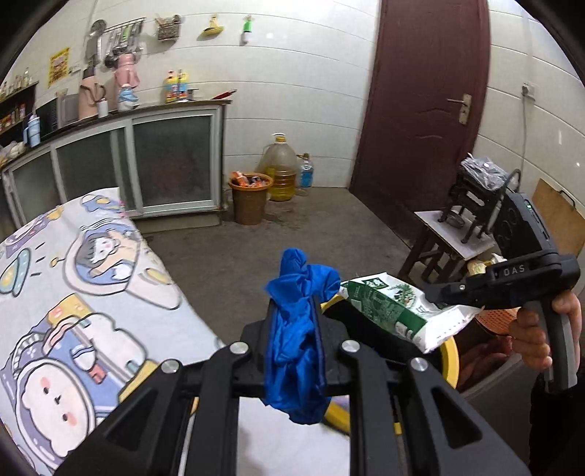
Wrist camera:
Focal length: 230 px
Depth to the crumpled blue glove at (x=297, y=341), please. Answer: approximately 0.08 m
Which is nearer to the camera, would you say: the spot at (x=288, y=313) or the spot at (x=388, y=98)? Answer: the spot at (x=288, y=313)
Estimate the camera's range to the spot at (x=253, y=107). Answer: approximately 1.43 m
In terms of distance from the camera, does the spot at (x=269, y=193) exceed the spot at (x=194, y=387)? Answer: yes
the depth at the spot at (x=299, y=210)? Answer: approximately 1.63 m
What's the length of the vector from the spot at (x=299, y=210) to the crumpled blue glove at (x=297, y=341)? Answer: approximately 1.58 m
